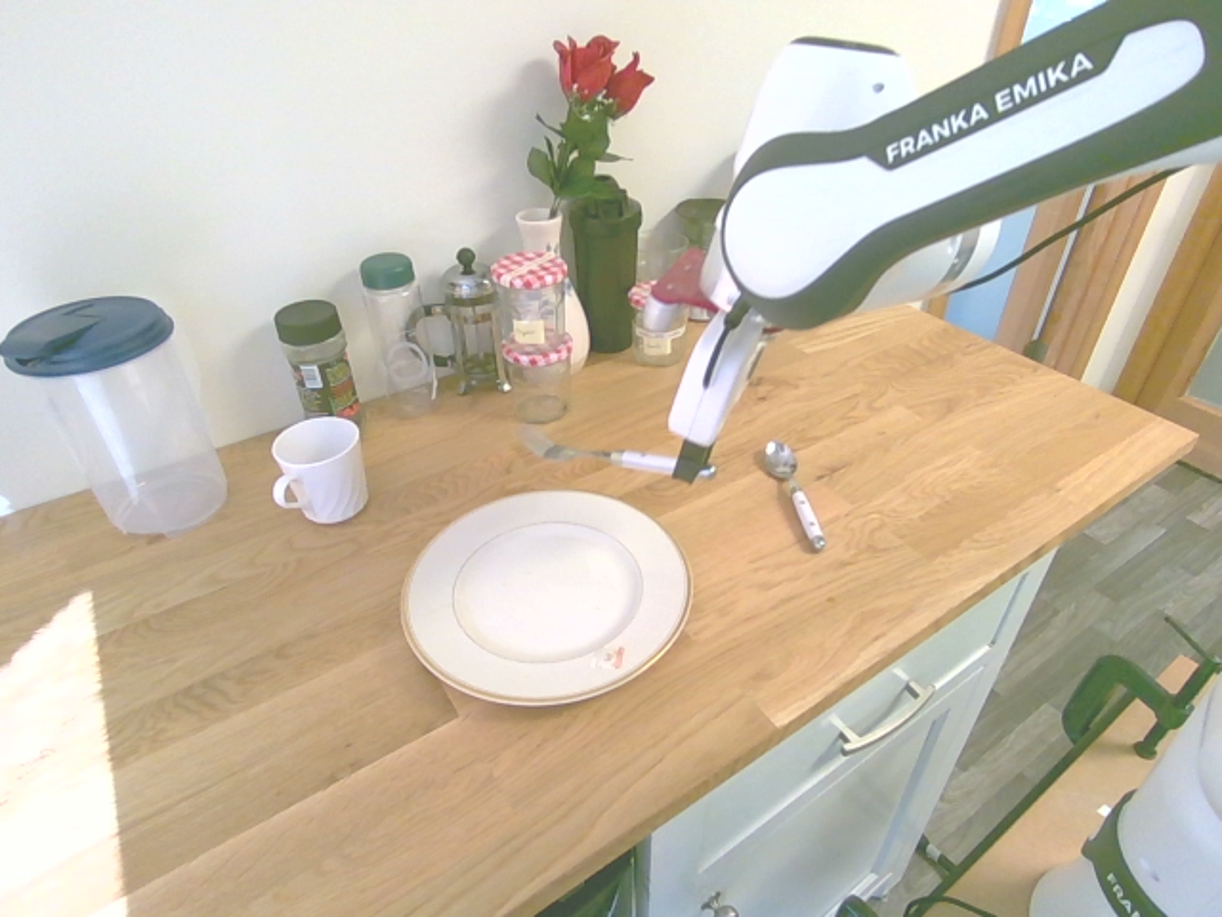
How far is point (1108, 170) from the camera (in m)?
0.279
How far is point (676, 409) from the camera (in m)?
0.500
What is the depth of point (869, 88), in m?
0.419
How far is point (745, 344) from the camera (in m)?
0.499
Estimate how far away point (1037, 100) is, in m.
0.285
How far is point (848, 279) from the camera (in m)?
0.349
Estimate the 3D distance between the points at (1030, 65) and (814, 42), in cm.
16.7
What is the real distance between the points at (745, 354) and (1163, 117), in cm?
25.6
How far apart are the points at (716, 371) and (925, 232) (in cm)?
17.7
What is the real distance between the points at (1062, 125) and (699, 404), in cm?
25.4
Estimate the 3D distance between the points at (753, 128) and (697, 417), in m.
0.182
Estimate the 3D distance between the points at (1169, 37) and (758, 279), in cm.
17.6
